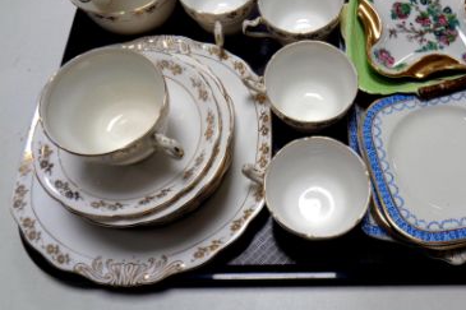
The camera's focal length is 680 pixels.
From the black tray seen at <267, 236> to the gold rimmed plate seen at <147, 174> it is 10.5 cm.
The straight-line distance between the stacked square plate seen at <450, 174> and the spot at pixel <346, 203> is 8.9 cm.
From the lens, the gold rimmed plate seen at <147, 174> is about 50.1 cm away.
